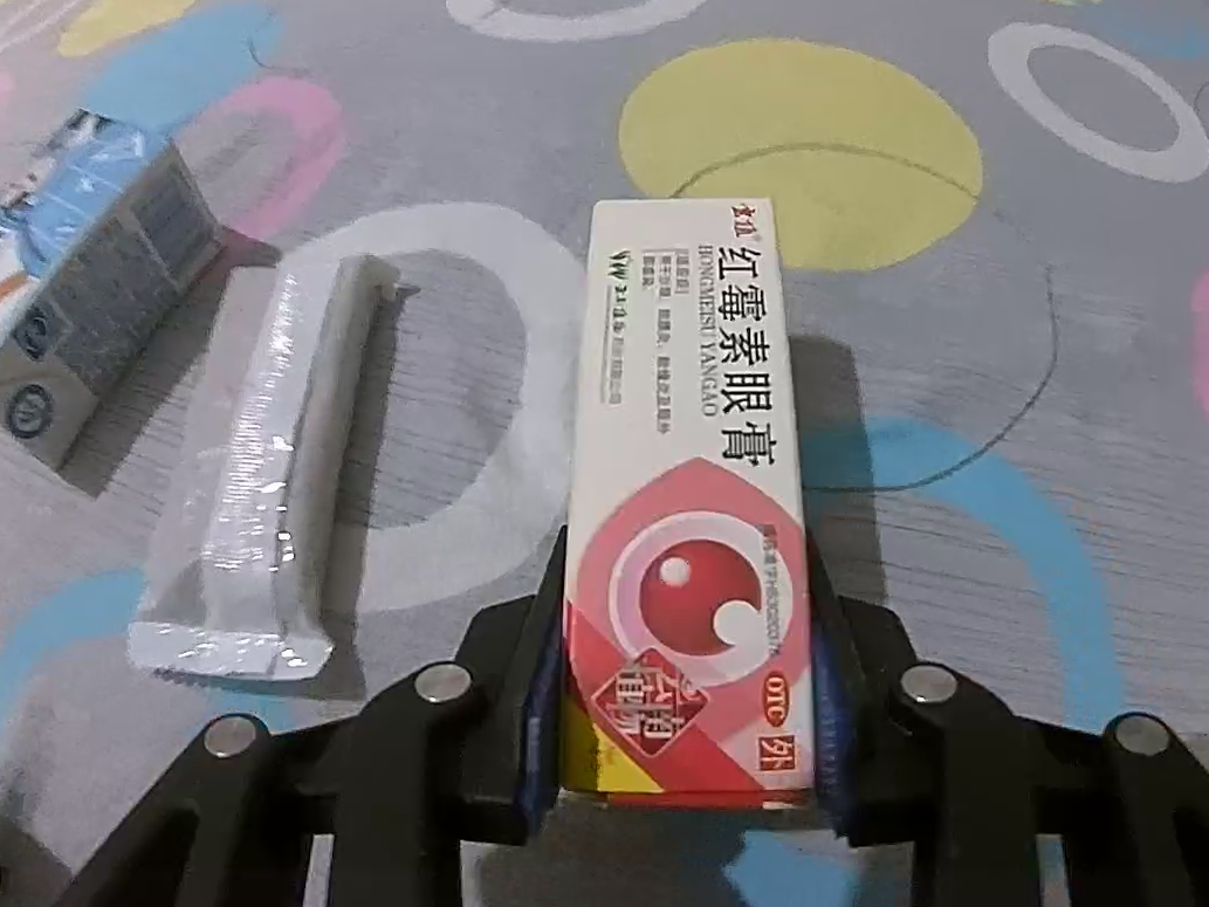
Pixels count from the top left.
To reach the horizontal middle of the picture, the white sachet must slide right.
Which way the ointment box at [689, 468] moves to reach the white sachet, left or right in the image: left.
